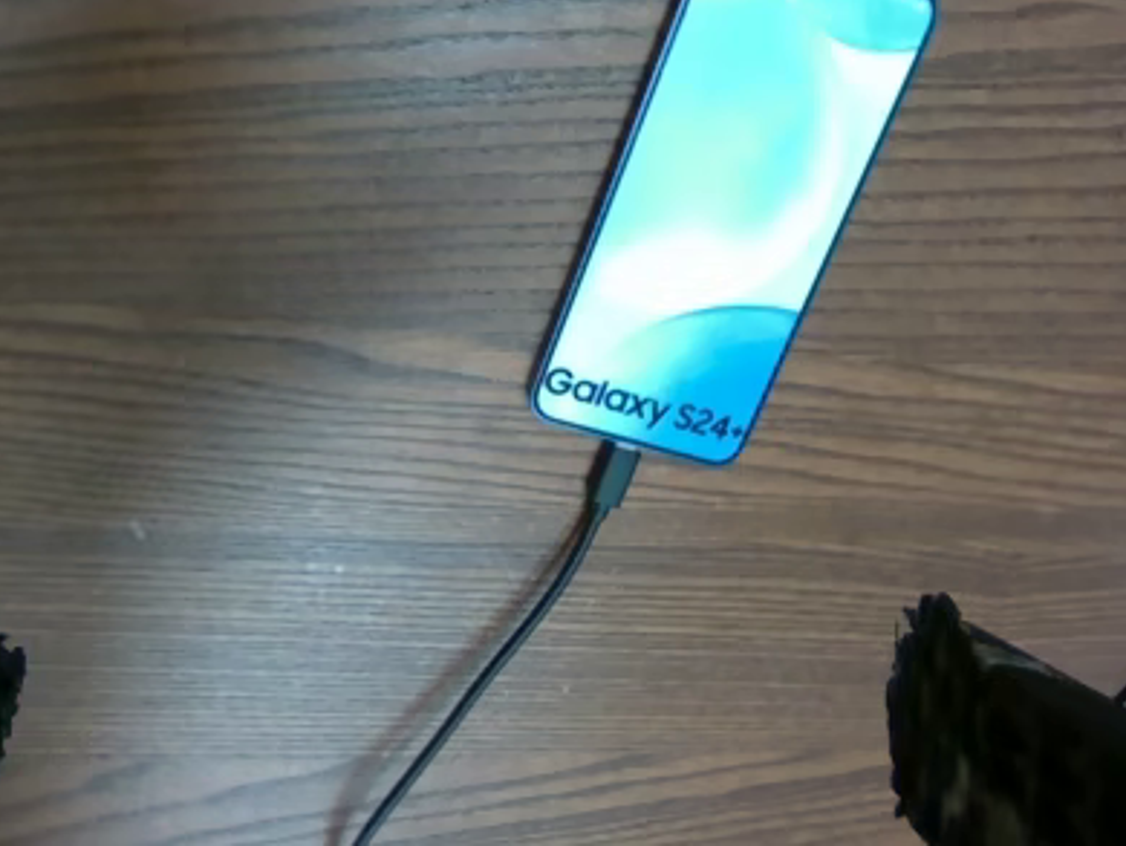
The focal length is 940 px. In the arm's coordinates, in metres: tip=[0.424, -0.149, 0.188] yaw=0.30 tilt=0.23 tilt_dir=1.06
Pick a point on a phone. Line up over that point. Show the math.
Phone: at (798, 33)
Spot straight below the gripper: (354, 247)
Gap right in the picture ≈ 0.130 m
Gap up in the picture ≈ 0.064 m
Picture right, in the arm's axes = (cos(yaw), sin(yaw)) = (cos(0.30), sin(0.30)) = (0.955, 0.296)
Picture up, in the arm's axes = (-sin(yaw), cos(yaw)) = (-0.296, 0.955)
Move = gap right × picture right + gap up × picture up = 0.130 × (0.955, 0.296) + 0.064 × (-0.296, 0.955) = (0.105, 0.100) m
Target = tip + move = (0.424, -0.149) + (0.105, 0.100) = (0.529, -0.049) m
Distance to move = √(0.105² + 0.100²) = 0.145 m
Lined up before the move (within 0.02 m)? 0.145 ≥ 0.02, so no
